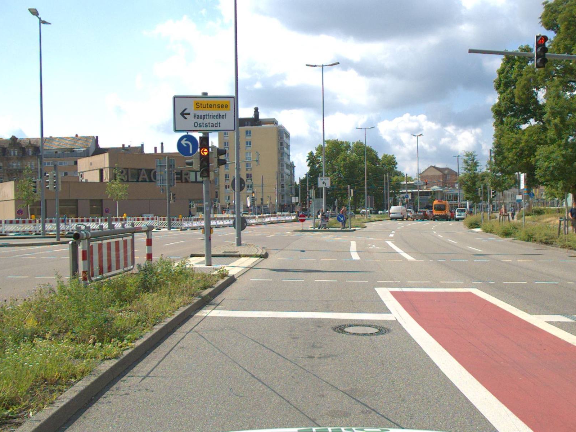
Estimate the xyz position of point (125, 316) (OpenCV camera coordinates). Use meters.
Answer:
(-2.00, 1.18, 7.25)

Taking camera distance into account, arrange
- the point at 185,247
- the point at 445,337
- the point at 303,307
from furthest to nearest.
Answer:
the point at 185,247 > the point at 303,307 > the point at 445,337

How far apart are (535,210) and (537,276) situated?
6249cm

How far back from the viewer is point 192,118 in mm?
16096

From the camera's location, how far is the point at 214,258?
1867cm

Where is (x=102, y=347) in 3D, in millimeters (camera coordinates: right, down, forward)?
(-1760, 1194, 5605)

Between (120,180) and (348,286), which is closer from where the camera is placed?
(348,286)

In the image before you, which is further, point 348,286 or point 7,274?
point 7,274

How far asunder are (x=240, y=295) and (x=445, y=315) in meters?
3.83

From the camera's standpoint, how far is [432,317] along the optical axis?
8.31 metres

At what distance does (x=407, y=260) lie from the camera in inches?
724

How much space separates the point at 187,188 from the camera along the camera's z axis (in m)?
67.4

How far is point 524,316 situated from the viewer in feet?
27.7

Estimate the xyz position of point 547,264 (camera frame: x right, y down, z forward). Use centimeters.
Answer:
(751, 135, 1656)

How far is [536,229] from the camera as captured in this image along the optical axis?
28113mm

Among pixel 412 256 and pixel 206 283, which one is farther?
pixel 412 256

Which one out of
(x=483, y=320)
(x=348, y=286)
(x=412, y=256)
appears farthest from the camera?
(x=412, y=256)

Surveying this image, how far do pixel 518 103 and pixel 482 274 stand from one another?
40.4 metres

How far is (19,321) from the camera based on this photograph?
6604mm

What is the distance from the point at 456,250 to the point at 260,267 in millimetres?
10203

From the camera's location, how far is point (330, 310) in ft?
29.7

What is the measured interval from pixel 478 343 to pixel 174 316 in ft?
12.7

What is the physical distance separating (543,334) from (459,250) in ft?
53.2
